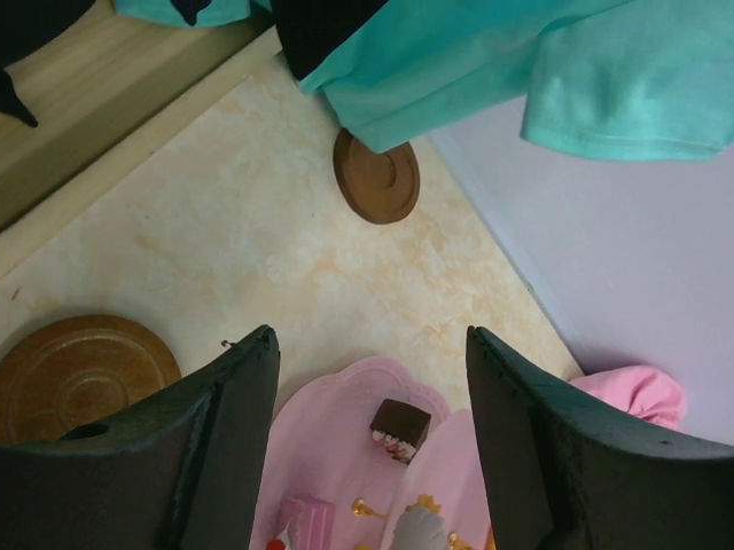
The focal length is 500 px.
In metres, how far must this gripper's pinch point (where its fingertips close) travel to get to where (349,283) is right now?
0.314

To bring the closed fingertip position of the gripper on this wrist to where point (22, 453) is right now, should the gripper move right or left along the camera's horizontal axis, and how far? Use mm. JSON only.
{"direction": "left", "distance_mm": 31}

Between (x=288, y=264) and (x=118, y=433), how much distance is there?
0.349m

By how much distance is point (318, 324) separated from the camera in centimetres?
43.3

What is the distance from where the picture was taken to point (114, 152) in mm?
325

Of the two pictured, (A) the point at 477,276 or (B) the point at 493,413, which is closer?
(B) the point at 493,413

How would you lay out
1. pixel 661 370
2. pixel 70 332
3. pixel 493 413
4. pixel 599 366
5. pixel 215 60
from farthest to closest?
pixel 599 366, pixel 661 370, pixel 215 60, pixel 70 332, pixel 493 413

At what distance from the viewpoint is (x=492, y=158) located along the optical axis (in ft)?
1.937

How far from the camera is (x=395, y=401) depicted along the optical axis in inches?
17.90

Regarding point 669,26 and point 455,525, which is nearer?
point 669,26

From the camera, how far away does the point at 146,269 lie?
34.0cm

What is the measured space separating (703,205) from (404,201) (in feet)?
1.039

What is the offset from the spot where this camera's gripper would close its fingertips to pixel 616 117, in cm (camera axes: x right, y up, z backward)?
(12.8, 10.1, -10.4)

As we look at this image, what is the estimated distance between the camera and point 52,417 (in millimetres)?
288

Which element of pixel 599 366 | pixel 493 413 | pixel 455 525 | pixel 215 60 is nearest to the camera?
pixel 493 413

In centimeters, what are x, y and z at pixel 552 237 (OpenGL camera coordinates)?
(24.1, 4.8, -64.1)

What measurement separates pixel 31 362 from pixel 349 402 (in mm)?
242

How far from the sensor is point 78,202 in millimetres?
312

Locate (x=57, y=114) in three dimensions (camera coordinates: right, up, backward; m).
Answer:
(-0.193, 0.101, -0.309)

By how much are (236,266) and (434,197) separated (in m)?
0.262

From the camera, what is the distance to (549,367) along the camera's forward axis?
0.694m

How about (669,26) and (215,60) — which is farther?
(215,60)

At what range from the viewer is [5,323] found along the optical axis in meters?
0.284

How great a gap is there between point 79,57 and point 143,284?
0.153 metres

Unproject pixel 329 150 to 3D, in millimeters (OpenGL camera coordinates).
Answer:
(-35, 117, -465)

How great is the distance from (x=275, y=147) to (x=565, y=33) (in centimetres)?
24.8

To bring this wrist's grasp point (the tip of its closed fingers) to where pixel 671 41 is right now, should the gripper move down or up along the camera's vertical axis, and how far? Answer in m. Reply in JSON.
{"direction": "up", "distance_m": 0.127}
